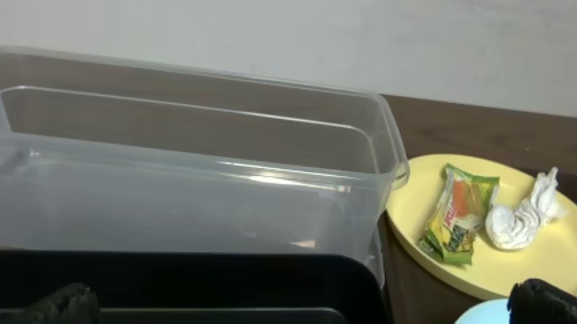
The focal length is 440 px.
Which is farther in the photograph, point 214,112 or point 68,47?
point 68,47

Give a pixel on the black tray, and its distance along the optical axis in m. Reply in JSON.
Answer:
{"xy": [140, 312], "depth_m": 0.276}

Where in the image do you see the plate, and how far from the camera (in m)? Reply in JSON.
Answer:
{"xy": [573, 260], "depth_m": 0.344}

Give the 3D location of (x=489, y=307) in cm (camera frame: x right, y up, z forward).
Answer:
(11.5, -8.3, 24.5)

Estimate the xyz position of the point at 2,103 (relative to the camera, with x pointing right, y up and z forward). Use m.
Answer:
(-0.244, 0.050, 0.373)

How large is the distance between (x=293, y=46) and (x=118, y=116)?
270 millimetres

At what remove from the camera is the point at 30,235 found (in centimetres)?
30.6

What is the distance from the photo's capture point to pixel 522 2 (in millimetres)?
536

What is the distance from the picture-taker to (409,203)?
1.263ft

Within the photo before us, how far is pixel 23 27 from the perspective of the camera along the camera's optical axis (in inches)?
23.19

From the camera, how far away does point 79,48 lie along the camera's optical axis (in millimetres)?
601

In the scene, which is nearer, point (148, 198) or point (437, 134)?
point (148, 198)

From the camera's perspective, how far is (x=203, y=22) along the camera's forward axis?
57.2 cm

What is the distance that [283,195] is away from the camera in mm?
261

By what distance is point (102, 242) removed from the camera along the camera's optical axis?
0.306m

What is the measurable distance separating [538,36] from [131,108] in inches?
20.27

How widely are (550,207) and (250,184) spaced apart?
284 mm

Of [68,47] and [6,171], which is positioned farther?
[68,47]

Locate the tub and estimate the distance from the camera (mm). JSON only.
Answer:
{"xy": [140, 151], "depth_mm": 247}

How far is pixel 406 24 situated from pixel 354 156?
0.271 meters
